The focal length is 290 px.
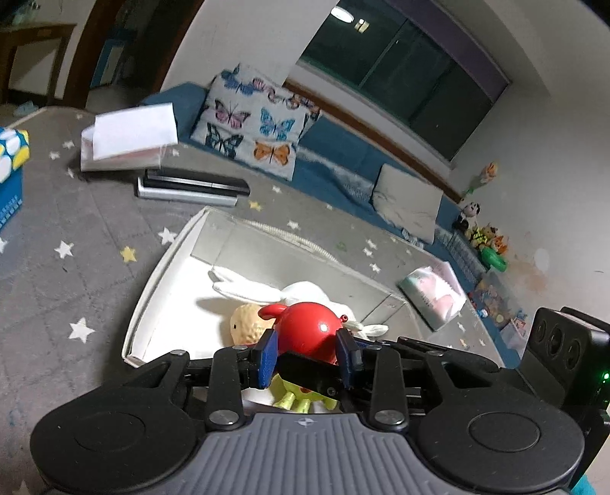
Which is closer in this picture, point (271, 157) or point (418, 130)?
point (271, 157)

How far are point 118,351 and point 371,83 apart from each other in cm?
287.7

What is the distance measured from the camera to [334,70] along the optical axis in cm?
214.2

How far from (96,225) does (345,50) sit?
2681 millimetres

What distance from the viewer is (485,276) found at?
1.883m

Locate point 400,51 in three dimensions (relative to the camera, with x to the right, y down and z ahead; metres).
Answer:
(0.898, -2.086, 2.030)

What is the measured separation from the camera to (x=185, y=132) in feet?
3.929

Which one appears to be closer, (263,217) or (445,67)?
(263,217)

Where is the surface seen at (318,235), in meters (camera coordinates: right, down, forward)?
(0.019, -0.059, 0.519)

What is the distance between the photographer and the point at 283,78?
1640 mm

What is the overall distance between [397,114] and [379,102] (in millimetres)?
236

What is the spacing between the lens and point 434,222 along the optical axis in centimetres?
215.4

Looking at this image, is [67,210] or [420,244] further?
[420,244]

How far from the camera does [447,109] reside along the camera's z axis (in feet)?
8.054

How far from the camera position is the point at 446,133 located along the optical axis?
2.639 meters

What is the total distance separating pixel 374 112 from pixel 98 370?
106.07 inches

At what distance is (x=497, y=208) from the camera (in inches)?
85.73

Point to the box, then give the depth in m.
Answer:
[164, 282], 0.207 m
